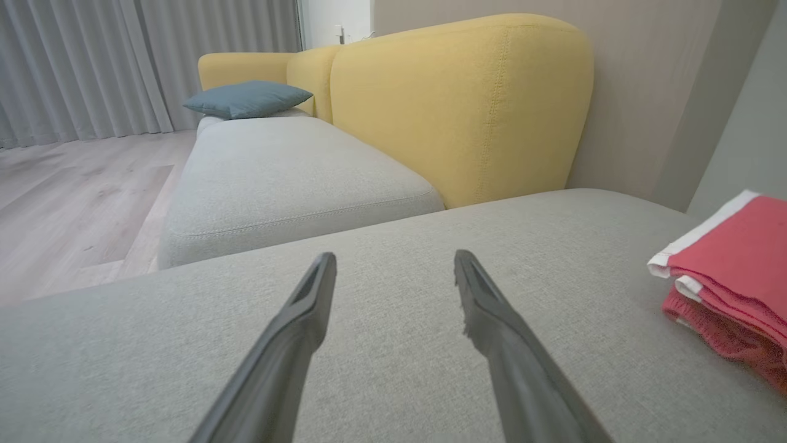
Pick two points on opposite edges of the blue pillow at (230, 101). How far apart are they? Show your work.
True size ~ 65.8 cm
Edge pixels: (184, 106), (311, 93)
Apparent size = sqrt((311 - 184)**2 + (106 - 93)**2) = 128 px
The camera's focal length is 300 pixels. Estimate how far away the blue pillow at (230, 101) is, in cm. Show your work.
Depth = focal length * true size / apparent size = 300 * 65.8 / 128 = 154.2 cm
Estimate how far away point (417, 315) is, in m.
0.257
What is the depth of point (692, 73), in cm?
51.8
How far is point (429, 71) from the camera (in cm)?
70.7
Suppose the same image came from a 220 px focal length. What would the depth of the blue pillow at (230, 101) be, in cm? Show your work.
Depth = focal length * true size / apparent size = 220 * 65.8 / 128 = 113.1 cm
